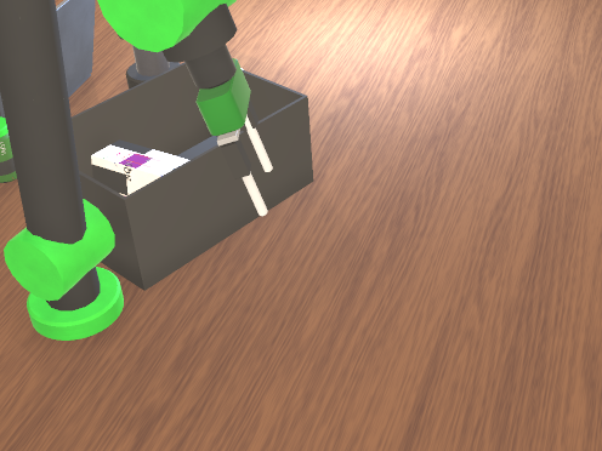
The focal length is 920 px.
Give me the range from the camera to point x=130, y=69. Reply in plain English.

Its depth is about 6.4ft.

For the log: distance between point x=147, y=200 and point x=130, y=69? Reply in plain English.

About 2.2ft.

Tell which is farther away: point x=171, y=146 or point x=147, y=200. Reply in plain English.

Point x=171, y=146 is further.

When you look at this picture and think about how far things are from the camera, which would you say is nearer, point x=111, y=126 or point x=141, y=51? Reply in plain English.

Point x=111, y=126, it seems.

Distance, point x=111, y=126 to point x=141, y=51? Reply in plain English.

Roughly 1.2ft.

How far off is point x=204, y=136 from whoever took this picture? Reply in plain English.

Looks like 5.8ft.

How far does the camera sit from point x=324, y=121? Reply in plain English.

Maybe 5.9ft.

